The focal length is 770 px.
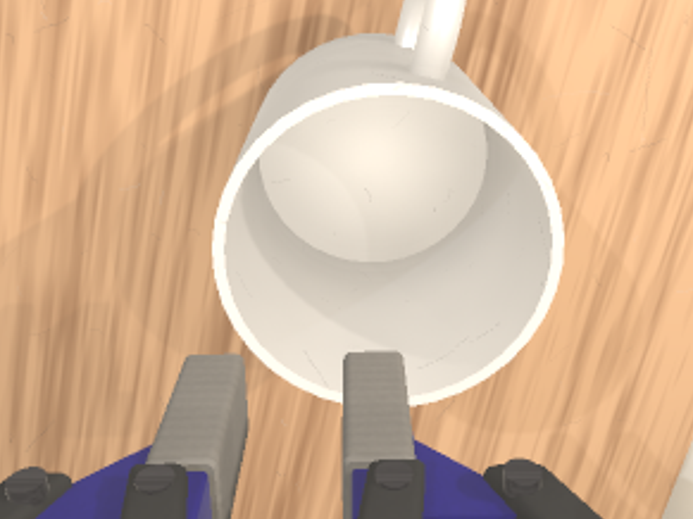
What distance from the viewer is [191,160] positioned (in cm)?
28.0

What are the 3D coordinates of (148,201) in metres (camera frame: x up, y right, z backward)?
(0.022, -0.074, -0.286)

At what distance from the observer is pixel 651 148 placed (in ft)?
0.92

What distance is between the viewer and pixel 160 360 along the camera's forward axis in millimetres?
313

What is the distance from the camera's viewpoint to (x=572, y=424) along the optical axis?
328 mm

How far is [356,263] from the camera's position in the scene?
0.29 meters

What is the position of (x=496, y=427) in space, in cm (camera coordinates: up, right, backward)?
(-6.9, 6.2, -32.8)

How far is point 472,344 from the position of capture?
220mm

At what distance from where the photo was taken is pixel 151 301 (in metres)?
0.30

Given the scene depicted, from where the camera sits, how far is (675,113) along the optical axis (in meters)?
0.27

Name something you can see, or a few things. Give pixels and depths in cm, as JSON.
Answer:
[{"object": "mug", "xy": [389, 208], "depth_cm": 28.4}]
